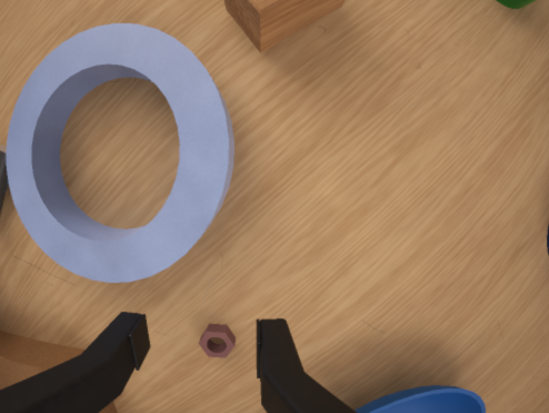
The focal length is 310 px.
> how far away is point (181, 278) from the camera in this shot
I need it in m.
approximately 0.15 m
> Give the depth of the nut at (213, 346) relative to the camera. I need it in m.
approximately 0.15 m
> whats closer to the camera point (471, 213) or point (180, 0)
point (180, 0)
